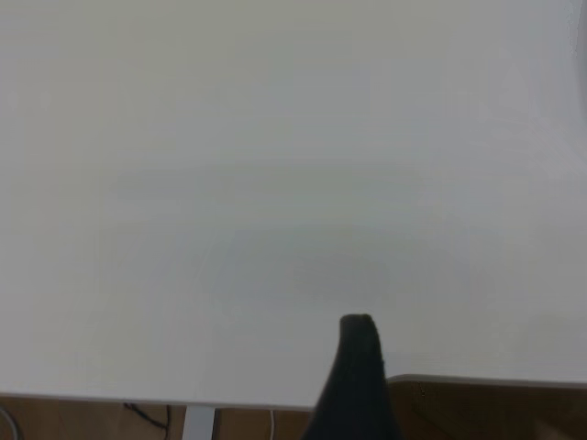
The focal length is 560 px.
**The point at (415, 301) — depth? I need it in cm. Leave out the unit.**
37.1

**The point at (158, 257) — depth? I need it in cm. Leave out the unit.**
39.2

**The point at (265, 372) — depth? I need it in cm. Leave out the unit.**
35.3

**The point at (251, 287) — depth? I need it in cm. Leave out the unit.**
38.2

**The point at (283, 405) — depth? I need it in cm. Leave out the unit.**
34.3

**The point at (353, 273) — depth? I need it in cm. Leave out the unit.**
38.3

